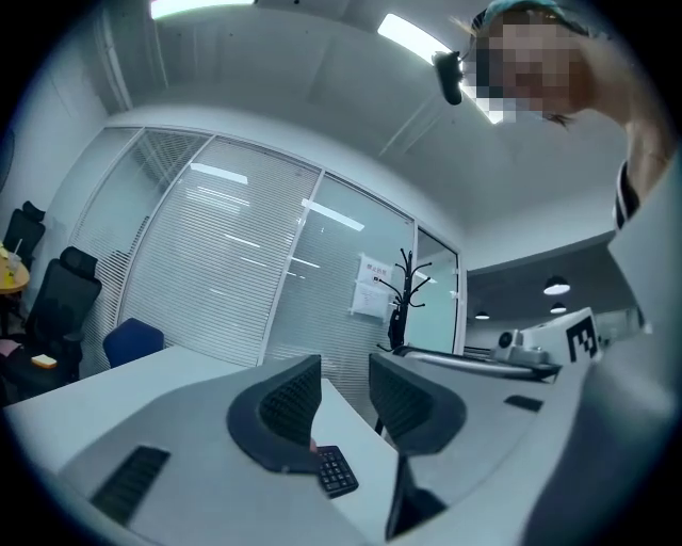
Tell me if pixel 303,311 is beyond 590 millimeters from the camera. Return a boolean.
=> True
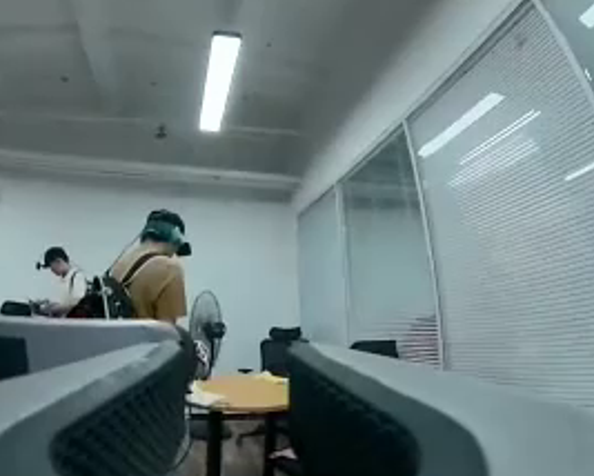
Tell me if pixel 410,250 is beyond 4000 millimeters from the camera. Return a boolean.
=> False
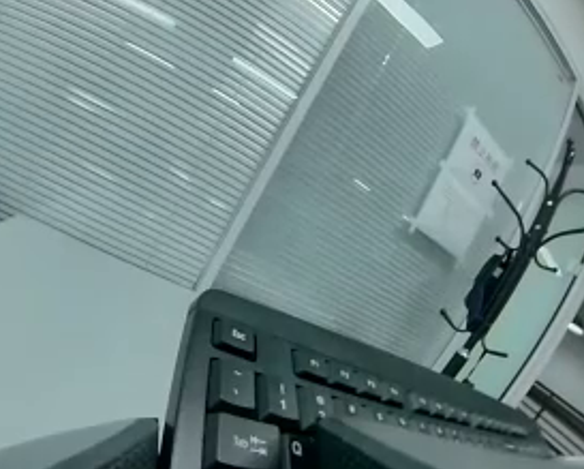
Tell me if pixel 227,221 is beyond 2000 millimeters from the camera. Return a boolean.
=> False
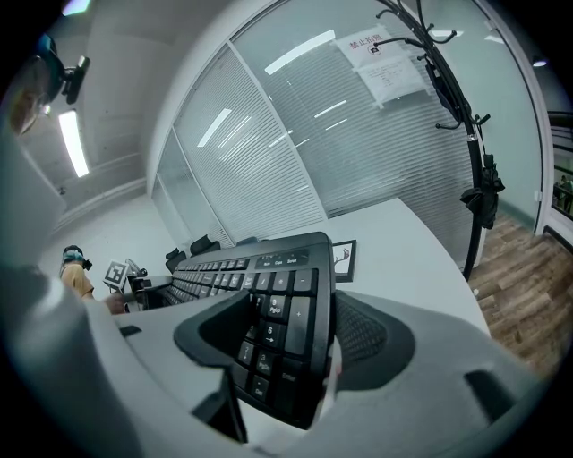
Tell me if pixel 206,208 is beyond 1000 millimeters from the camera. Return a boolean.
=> True
